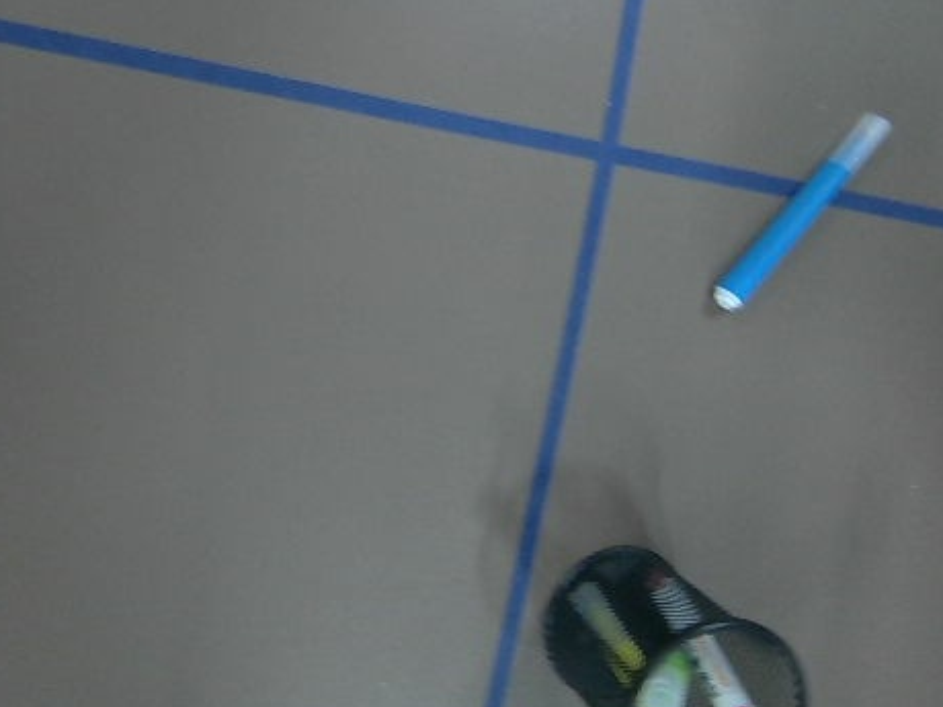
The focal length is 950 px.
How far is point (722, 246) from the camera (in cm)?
50.6
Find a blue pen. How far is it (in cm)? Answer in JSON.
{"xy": [734, 289], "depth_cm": 49.5}
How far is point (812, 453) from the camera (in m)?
0.527
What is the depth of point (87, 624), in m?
0.444
